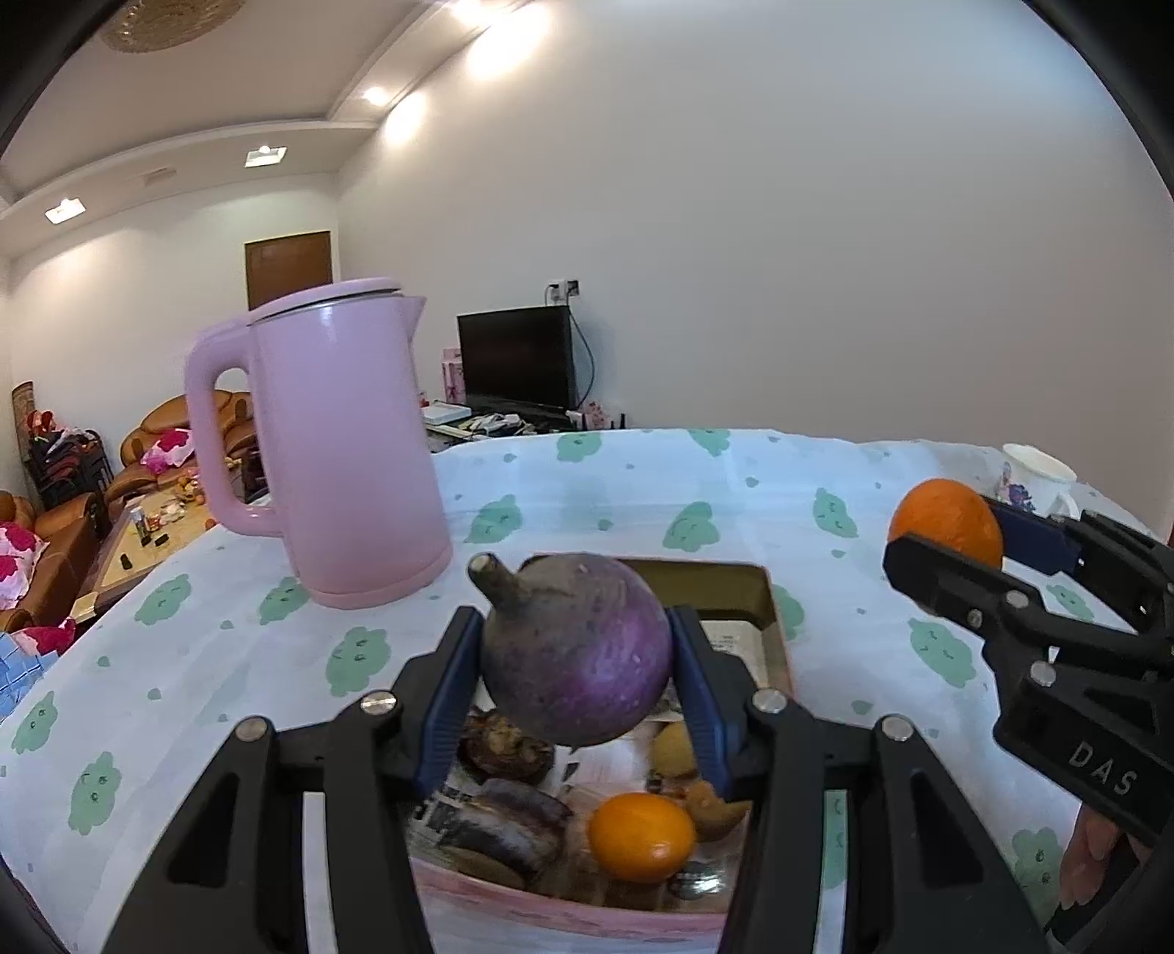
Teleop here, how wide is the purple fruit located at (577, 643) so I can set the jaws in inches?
1.7 in

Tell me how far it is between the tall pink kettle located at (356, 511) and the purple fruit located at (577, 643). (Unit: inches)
9.6 in

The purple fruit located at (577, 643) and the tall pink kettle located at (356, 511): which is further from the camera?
The tall pink kettle

